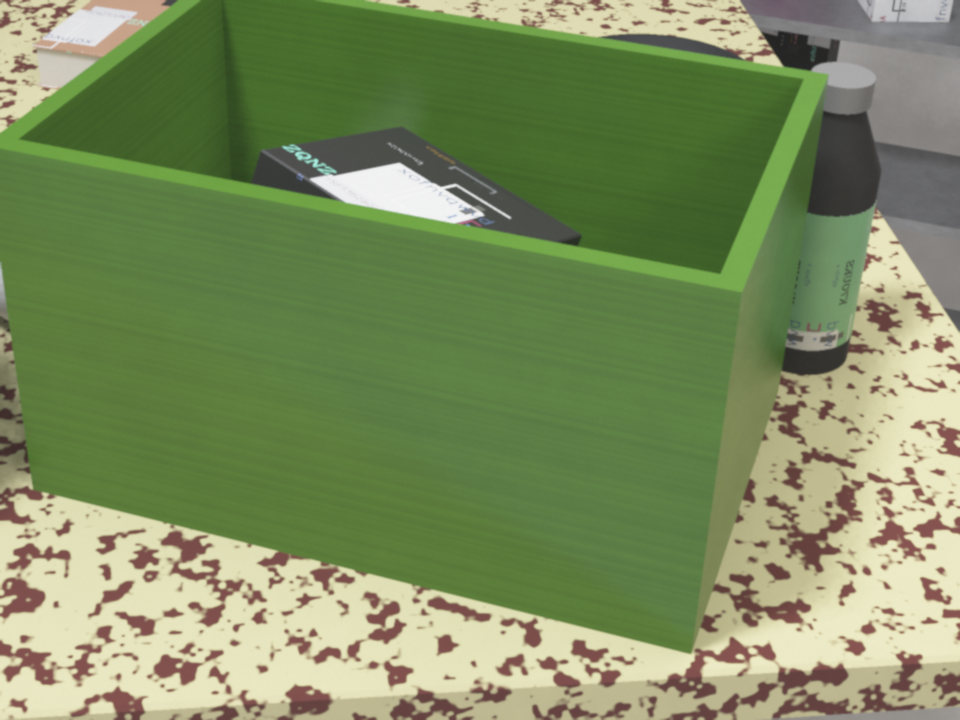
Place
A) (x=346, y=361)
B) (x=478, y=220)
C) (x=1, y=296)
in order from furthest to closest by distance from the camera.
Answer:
(x=1, y=296)
(x=478, y=220)
(x=346, y=361)

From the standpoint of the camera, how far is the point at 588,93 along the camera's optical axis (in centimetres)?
76.9

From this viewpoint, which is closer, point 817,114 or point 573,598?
point 573,598

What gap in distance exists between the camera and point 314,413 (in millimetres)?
669

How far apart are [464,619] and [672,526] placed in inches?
3.96

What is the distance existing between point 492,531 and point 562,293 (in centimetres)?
11.9

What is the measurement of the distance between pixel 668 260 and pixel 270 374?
227 millimetres

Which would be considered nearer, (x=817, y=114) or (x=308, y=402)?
(x=308, y=402)

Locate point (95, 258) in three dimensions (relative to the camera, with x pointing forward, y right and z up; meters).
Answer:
(0.664, -0.153, 0.040)

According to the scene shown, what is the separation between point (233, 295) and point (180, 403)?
64mm

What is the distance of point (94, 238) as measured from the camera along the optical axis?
659mm

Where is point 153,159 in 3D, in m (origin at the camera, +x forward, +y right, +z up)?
(0.772, -0.151, 0.093)

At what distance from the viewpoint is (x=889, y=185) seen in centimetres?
192.4

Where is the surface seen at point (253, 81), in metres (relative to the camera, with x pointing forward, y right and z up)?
(0.824, -0.112, 0.137)

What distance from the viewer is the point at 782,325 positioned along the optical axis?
0.774 meters

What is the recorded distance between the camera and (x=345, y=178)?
711mm

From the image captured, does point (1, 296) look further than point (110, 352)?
Yes

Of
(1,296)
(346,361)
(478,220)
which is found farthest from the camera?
(1,296)

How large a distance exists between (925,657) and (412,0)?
731 millimetres

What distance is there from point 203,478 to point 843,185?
1.070 feet

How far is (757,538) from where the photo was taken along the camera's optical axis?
2.410 feet

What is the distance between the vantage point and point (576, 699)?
0.663 metres

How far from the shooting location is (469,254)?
1.988 ft
